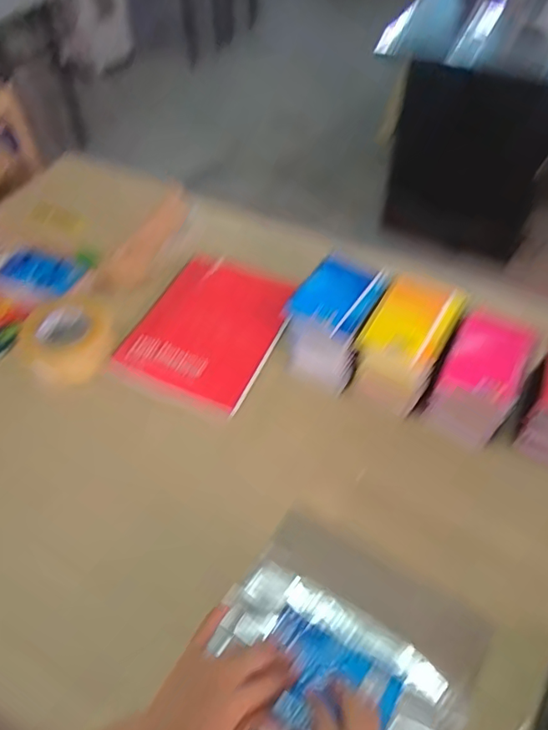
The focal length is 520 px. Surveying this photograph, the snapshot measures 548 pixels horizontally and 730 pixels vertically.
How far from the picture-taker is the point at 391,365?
69.3 centimetres

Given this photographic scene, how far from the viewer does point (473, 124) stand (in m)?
2.226

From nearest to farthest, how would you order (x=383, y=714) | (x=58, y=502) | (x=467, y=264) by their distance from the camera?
(x=383, y=714) < (x=58, y=502) < (x=467, y=264)

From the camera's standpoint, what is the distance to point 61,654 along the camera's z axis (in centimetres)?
68.9

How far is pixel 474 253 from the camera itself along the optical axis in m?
2.498

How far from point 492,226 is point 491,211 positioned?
0.233 feet

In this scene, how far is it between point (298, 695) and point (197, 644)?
0.354 feet

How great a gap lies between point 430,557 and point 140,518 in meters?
0.433

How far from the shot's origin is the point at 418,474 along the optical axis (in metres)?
0.801

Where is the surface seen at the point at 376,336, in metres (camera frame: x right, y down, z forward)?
(0.135, -0.038, 0.694)

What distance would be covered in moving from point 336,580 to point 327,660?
0.297 metres

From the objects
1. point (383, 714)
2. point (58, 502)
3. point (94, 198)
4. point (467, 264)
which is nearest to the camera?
point (383, 714)

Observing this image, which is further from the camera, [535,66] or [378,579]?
[535,66]

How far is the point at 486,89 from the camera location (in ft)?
7.044

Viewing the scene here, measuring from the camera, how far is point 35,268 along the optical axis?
0.897 meters

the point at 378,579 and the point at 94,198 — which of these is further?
the point at 94,198

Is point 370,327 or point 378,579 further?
point 378,579

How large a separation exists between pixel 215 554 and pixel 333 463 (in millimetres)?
218

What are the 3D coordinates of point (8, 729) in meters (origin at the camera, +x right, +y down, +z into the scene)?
(-0.336, 0.462, 0.664)

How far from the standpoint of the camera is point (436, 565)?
789 millimetres

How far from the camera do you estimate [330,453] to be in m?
0.793

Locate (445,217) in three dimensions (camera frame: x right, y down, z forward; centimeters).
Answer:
(80.5, -69.1, 245.8)

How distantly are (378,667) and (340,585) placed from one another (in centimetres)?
30.3
